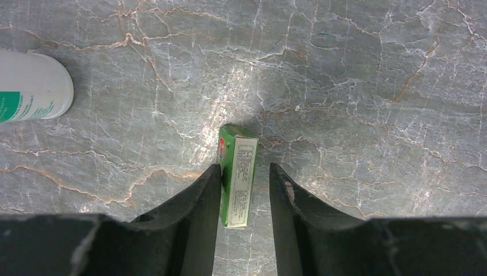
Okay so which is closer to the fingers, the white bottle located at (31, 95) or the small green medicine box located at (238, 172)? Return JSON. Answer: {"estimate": "small green medicine box"}
